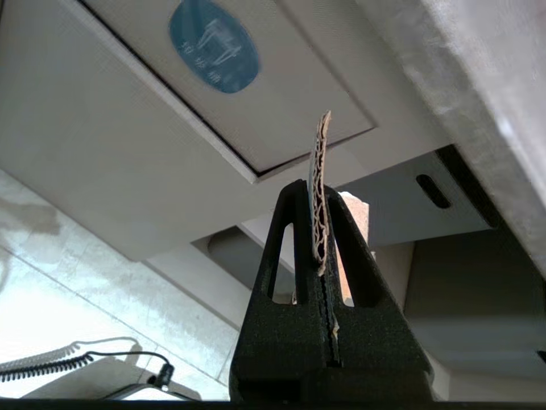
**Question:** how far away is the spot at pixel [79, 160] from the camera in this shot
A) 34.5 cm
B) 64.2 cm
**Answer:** B

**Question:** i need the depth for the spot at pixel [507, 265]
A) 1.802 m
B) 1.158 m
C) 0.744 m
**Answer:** C

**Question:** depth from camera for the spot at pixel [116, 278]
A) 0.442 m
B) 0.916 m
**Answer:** B

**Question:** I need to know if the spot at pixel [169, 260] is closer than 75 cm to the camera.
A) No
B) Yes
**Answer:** A

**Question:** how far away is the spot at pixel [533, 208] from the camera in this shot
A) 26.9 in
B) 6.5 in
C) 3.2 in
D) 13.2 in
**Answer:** D

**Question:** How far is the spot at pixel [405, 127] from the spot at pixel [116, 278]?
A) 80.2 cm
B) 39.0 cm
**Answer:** A

